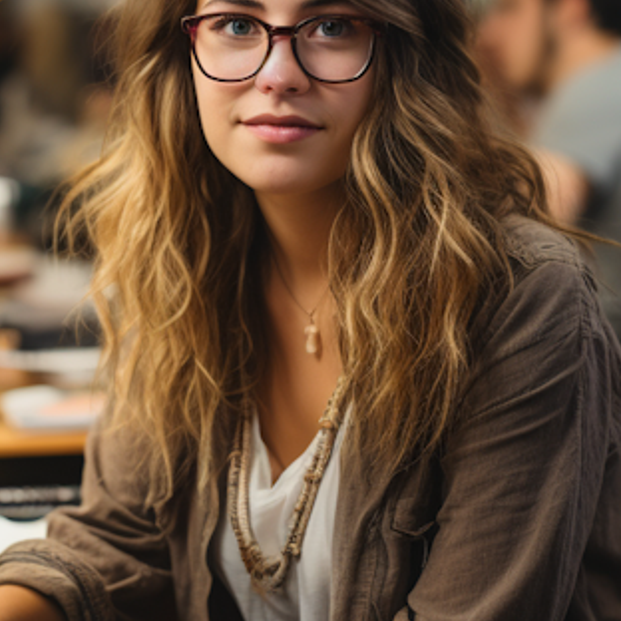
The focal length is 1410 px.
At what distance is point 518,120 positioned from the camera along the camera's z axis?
2589 millimetres

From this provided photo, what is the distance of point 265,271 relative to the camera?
4.85 ft

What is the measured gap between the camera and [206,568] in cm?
140

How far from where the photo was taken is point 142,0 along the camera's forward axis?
55.7 inches

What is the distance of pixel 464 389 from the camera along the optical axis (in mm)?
1228

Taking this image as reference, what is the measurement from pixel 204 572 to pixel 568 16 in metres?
2.26

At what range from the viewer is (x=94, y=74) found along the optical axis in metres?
5.68

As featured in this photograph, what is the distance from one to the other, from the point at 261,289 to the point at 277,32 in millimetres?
317

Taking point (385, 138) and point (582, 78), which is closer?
point (385, 138)

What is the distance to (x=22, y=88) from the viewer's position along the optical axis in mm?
7041

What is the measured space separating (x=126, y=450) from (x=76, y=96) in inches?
260

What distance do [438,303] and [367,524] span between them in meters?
0.21

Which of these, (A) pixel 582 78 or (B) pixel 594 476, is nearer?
(B) pixel 594 476

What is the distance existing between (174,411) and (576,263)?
43 centimetres

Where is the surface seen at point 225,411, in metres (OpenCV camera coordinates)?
(-0.08, 0.10, 1.41)

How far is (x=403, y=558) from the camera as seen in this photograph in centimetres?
127

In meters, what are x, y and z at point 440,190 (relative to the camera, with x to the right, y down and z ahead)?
(0.12, -0.11, 1.27)

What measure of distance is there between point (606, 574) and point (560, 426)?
224 millimetres

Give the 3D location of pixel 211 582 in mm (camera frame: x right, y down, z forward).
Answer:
(-97, 267, 1404)

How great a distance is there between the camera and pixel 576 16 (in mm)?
3316

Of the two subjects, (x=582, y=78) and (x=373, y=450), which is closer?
(x=373, y=450)
